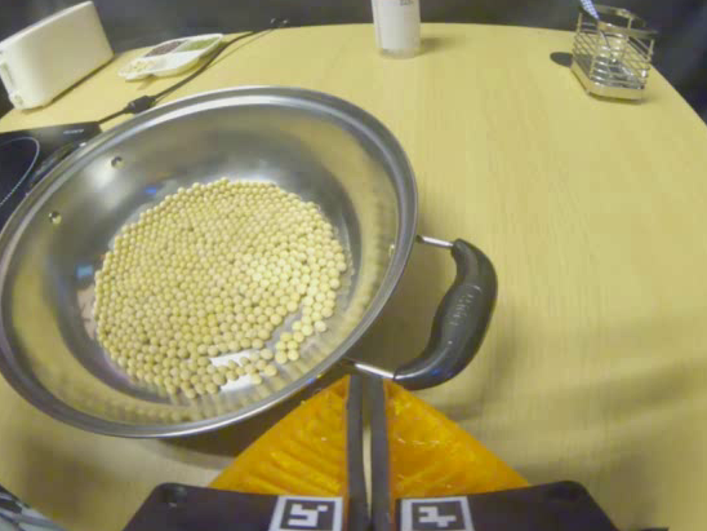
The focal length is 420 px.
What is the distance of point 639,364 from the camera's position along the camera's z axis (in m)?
0.196

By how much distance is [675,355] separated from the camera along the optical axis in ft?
0.632

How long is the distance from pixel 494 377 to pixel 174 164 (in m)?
0.295

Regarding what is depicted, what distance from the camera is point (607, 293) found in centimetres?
23.0

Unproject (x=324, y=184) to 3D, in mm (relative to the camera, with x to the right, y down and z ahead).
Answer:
(-20, -64, 283)

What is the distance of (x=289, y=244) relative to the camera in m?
0.276

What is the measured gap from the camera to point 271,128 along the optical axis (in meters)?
0.293

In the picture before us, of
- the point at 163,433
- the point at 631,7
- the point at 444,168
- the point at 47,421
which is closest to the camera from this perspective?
the point at 163,433

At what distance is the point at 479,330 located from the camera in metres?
0.159

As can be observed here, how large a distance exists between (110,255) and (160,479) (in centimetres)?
19.2

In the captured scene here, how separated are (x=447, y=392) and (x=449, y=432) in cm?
10.6

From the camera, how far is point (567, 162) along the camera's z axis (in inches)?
12.25

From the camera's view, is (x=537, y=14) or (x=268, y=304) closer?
(x=268, y=304)

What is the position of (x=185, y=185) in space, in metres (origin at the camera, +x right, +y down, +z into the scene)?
(-0.140, -0.071, 0.317)

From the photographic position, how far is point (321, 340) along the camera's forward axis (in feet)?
0.747

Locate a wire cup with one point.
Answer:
[612, 52]

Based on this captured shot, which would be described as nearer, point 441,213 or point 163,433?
point 163,433

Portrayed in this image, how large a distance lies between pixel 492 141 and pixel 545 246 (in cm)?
13.5
